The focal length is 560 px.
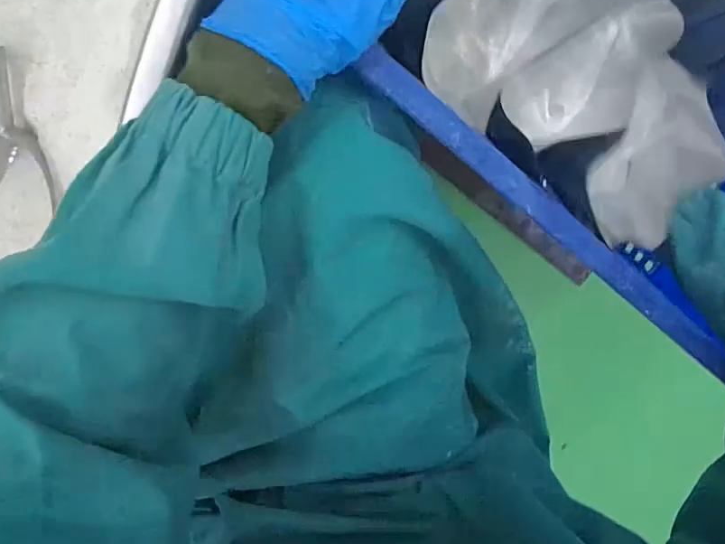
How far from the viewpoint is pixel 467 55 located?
0.466m

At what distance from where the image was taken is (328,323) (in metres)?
0.291

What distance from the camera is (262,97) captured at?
0.697 feet

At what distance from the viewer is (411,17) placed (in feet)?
1.078

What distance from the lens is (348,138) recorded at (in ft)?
0.906

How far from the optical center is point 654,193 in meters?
0.423

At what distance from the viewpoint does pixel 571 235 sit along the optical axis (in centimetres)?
30.0

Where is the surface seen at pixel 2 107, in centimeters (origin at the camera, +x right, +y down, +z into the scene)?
(-33.4, -13.1, 41.3)

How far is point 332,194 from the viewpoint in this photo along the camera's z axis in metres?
0.272

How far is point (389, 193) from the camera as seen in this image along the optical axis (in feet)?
0.968
